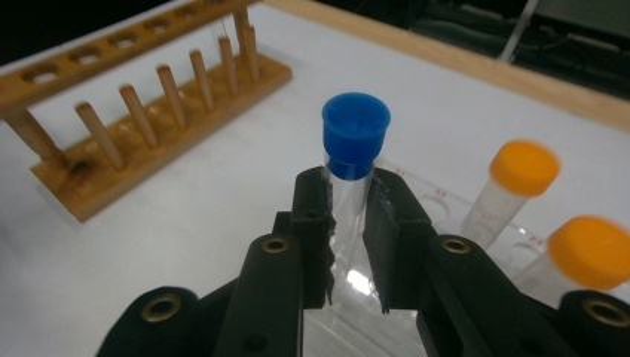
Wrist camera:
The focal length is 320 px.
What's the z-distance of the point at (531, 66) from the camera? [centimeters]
Around 151.7 centimeters
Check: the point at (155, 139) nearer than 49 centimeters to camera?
Yes
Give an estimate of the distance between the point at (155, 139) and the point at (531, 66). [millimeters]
Around 1777 millimeters
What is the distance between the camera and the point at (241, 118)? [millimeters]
Around 316 millimeters
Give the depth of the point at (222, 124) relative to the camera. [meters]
Around 0.304 meters
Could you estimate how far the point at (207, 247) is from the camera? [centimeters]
Around 22.6 centimeters
